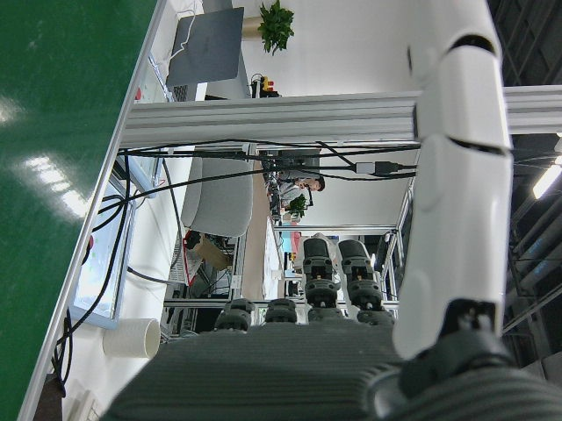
1. the surface at (14, 106) further from lens than the surface at (428, 27)
Write 1 for yes and 0 for no.
1
2. the surface at (331, 296) further from lens than the surface at (475, 272)
Write 1 for yes and 0 for no.
1
3. the surface at (395, 331) further from lens than the surface at (234, 206)
Write 1 for yes and 0 for no.
0
